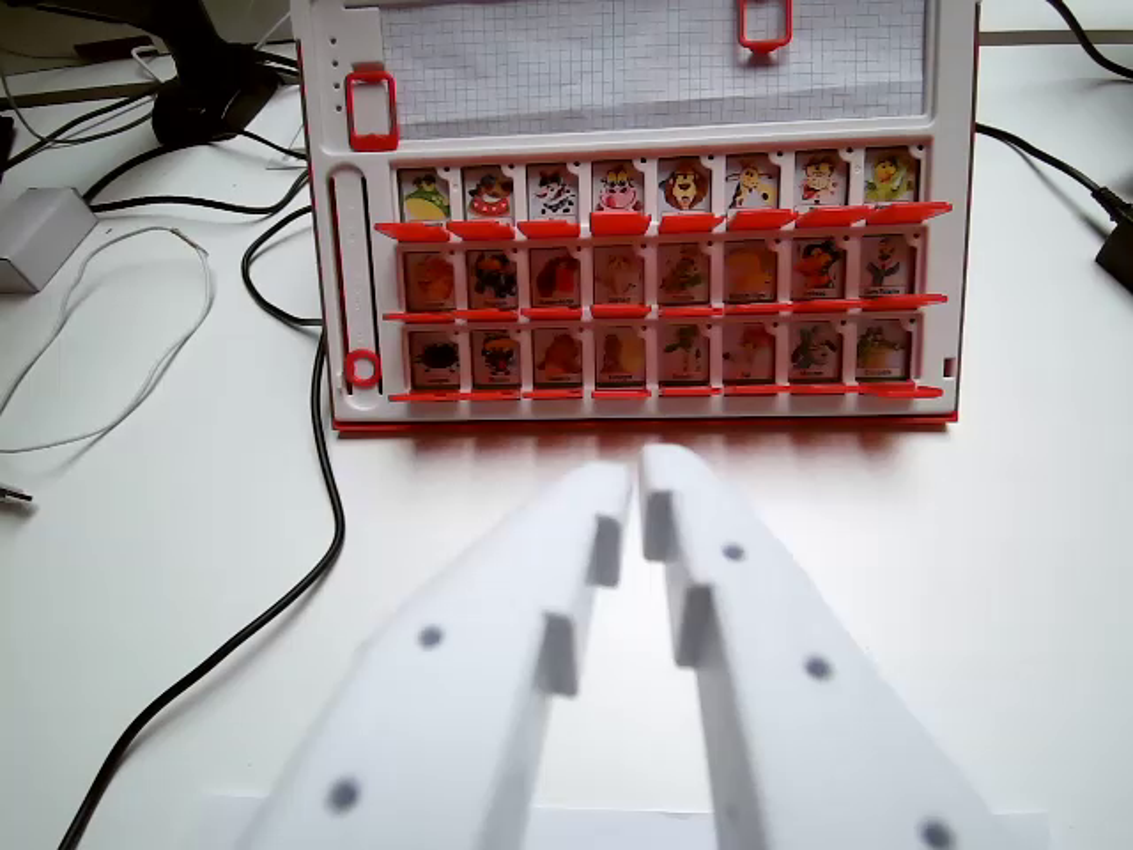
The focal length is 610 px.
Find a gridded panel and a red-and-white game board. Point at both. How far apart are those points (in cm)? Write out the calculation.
Gridded panel: at (647, 62), depth ≈ 28.1 cm
Red-and-white game board: at (638, 213), depth ≈ 26.6 cm
Difference across the image ≈ 7.4 cm
Depth difference = 28.1 - 26.6 = 1.5 cm
Total distance = √(difference across the image² + depth difference²) = √(7.4² + 1.5²) = 7.6 cm
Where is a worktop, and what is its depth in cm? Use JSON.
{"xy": [992, 532], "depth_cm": 26.6}
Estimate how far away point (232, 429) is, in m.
0.325
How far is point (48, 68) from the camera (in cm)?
64.9
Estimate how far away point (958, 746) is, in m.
0.216
